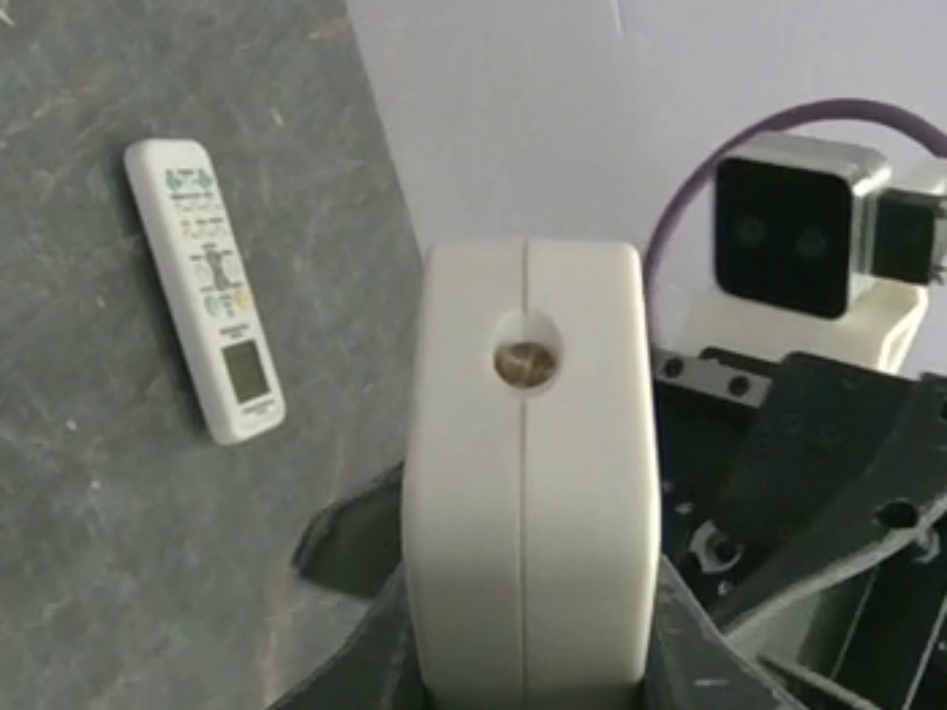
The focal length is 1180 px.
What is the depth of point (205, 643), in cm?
48.2
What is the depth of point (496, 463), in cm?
9.6
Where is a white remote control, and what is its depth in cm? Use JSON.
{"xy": [175, 191], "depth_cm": 49.2}
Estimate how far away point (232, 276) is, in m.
0.52
